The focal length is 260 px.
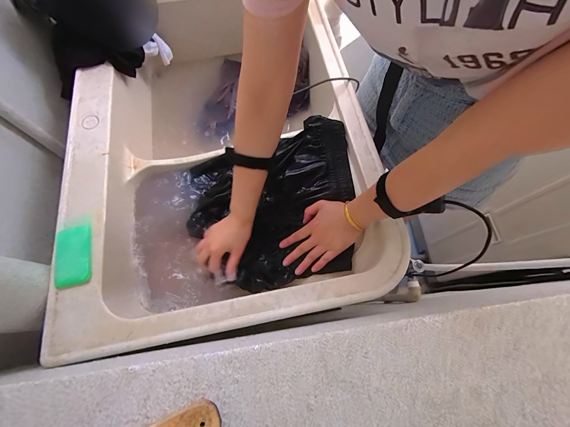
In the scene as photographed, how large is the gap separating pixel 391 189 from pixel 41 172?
2.328 feet

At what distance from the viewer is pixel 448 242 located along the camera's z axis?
3.039 feet

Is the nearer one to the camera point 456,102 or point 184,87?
point 456,102

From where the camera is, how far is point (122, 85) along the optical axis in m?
0.606

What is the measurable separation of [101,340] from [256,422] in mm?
284

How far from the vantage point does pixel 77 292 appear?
405mm

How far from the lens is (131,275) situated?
50.9cm

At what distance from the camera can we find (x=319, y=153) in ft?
1.724

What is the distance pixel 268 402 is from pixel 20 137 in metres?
0.694

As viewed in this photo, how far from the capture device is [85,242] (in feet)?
1.418

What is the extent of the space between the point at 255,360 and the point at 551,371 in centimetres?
29.4

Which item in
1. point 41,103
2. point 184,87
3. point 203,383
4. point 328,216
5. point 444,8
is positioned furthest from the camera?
point 184,87

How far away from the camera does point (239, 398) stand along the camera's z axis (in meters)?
0.247

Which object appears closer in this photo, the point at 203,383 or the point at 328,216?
the point at 203,383

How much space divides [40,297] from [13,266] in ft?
0.198

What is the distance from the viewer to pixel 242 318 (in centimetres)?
39.6

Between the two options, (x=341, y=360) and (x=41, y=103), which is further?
(x=41, y=103)

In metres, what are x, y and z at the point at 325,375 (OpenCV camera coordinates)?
(0.040, 0.162, 0.256)

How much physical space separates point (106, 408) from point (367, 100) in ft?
2.150

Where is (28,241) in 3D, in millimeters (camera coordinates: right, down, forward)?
(-533, 58, 531)

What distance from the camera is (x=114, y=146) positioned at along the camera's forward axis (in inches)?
20.63

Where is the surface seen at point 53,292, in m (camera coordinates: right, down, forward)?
(-0.367, 0.125, 0.405)

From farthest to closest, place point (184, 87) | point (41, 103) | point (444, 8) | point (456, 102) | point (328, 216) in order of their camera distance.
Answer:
point (184, 87)
point (41, 103)
point (328, 216)
point (456, 102)
point (444, 8)
